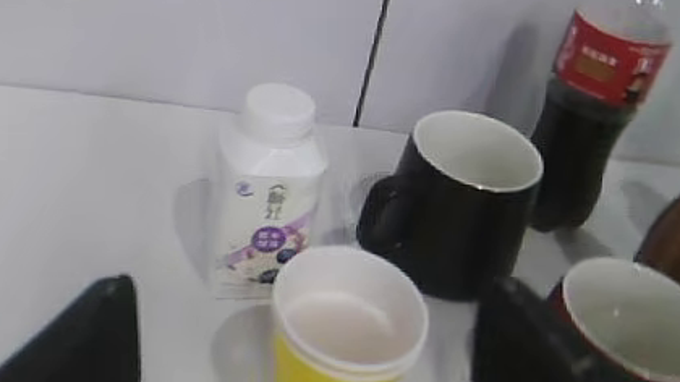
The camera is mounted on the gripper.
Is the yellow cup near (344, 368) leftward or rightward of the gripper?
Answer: right
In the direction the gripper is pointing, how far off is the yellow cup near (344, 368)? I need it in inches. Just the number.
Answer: 6.9
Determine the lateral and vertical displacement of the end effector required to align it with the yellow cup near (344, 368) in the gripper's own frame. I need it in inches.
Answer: right: 0.8, then down: 5.7
